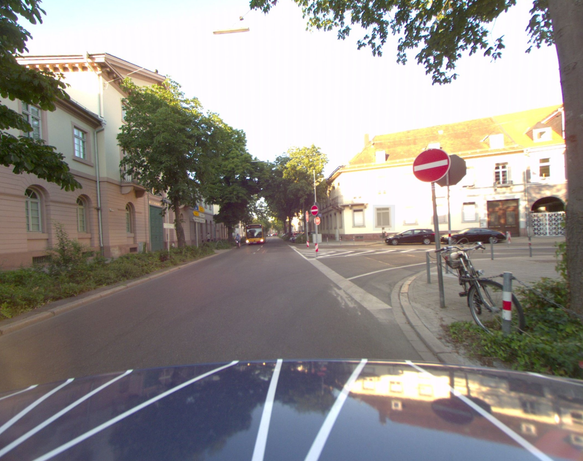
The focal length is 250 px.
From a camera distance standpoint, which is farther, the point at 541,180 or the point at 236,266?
the point at 541,180

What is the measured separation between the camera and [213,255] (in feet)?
65.8

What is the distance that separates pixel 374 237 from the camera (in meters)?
28.9

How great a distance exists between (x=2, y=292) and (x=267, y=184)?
1027 inches

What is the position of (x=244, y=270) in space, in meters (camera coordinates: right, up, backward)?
(-2.14, -1.80, -11.05)

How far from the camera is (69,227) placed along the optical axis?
13.8 metres

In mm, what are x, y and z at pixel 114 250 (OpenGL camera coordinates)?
(-12276, -1419, -16662)

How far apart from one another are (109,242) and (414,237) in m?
24.7

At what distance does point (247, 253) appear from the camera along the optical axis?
20.8 m

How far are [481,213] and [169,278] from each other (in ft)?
94.5

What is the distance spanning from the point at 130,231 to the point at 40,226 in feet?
23.4

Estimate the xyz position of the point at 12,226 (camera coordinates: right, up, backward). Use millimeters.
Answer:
(-12627, 160, -10705)

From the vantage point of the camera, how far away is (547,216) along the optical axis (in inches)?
963

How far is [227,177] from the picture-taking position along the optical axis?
1169 inches

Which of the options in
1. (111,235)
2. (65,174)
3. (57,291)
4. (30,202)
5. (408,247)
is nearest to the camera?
(65,174)

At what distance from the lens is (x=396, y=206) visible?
92.4ft

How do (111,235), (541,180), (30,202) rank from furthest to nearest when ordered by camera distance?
(541,180) > (111,235) > (30,202)

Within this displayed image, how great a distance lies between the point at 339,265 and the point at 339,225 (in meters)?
21.3

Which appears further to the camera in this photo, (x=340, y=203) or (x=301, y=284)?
(x=340, y=203)

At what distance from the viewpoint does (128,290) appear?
8.05m

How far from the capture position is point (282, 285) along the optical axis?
7645mm

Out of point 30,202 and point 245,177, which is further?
point 245,177

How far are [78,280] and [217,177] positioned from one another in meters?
23.9
